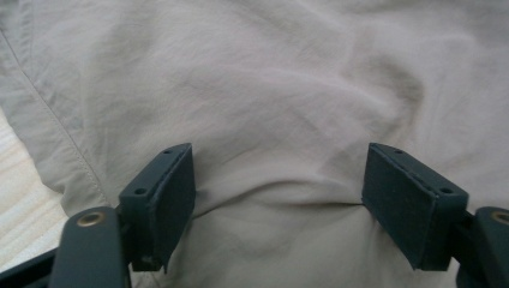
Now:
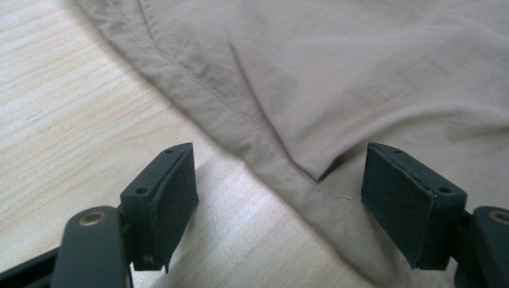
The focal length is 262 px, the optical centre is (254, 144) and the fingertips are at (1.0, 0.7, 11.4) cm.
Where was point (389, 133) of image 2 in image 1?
[312, 105]
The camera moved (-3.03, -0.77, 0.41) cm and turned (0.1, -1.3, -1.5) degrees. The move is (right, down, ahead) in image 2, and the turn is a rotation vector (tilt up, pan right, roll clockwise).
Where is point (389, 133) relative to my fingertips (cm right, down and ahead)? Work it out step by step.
Same point in image 1: (312, 105)
Lens distortion: small
Corrected for the turn = (312, 105) rotated by (-0.1, 1.3, 1.5) degrees = (319, 107)
Parallax in x = 319 - 389 = -70 px
Pixels from centre = 319 - 254 = 65 px
Depth = (focal length * move right - pixels from centre * move ahead) / parallax = (262 * (-3.03) - 65 * 0.41) / (-70) = (-793.86 - 26.65) / (-70) = -820.51 / (-70) = 11.7 cm
Right of the camera = (x - centre x) * depth / focal length = (389 - 254) * 11.7 / 262 = 6.0 cm
Down from the camera = (y - centre y) * depth / focal length = (133 - 144) * 11.7 / 262 = -0.5 cm
From the fingertips = (right, down, depth) - fingertips = (6.0, -0.5, 11.7) - (1.0, 0.7, 11.4) = (5.0, -1.2, 0.3) cm
Would closing now pinch that exact spot? no
